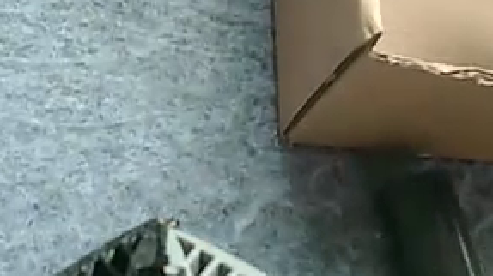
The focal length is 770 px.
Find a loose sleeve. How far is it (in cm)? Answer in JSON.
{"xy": [435, 251], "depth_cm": 17.9}
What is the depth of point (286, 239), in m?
0.186
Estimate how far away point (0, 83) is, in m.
0.185
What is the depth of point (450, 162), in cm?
20.6
